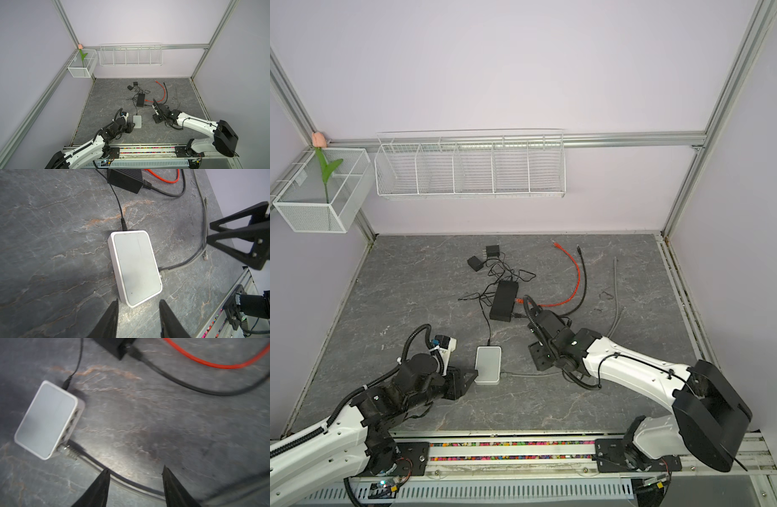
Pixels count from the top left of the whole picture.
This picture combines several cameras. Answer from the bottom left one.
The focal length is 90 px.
i need the depth for the grey plug at <70, 452>
I need it in inches. Digits only. Answer: 6.1
What distance separates the point at <215, 401> from the camera? I need it in inches. Digits only. Answer: 6.4
Give me the range from the camera to the point at <202, 499>. I need it in inches. Digits only. Answer: 6.1
How far away does the point at <127, 425> sit from the point where this was shot? I need it in inches. Digits only. Answer: 6.6
what is distance of the point at <65, 435> to the camera
I need it in inches. Digits only. Answer: 6.3
